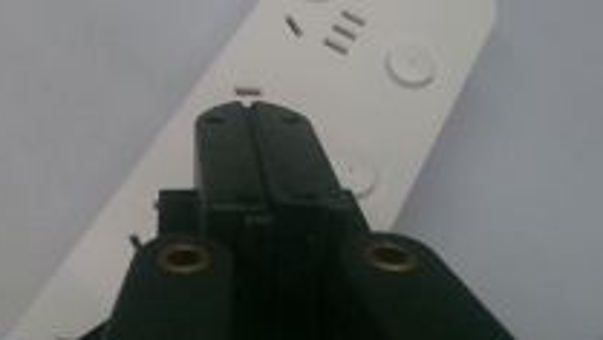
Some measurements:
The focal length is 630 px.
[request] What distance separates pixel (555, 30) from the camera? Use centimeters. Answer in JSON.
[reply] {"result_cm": 25.4}
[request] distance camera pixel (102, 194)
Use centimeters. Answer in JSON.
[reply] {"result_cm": 19.2}
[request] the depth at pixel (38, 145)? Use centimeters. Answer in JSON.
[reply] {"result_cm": 19.3}
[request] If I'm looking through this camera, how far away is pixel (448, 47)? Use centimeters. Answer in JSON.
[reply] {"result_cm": 20.2}
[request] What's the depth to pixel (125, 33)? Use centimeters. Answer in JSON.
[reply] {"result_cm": 21.6}
